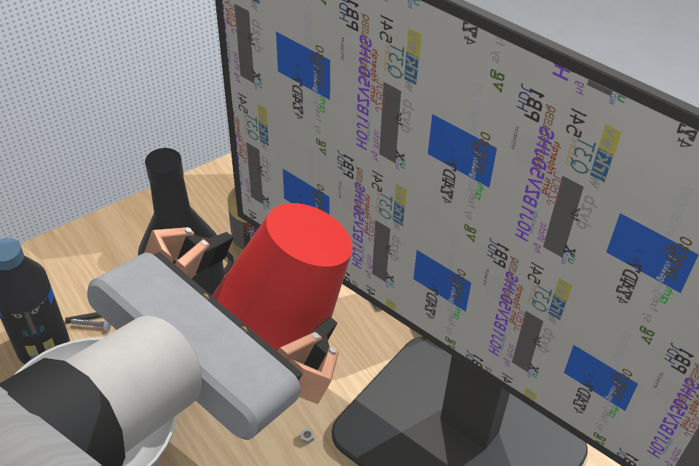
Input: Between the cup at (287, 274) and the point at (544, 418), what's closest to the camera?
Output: Comparing the cup at (287, 274) and the point at (544, 418), the smaller distance from the camera belongs to the cup at (287, 274).
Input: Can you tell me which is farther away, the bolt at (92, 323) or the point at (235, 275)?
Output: Depth comparison of the bolt at (92, 323) and the point at (235, 275): the farther is the bolt at (92, 323).
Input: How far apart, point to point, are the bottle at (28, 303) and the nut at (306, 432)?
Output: From the bottle at (28, 303) to the nut at (306, 432) it is 0.304m.
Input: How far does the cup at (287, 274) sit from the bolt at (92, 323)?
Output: Between the bolt at (92, 323) and the cup at (287, 274), the distance is 0.474m.
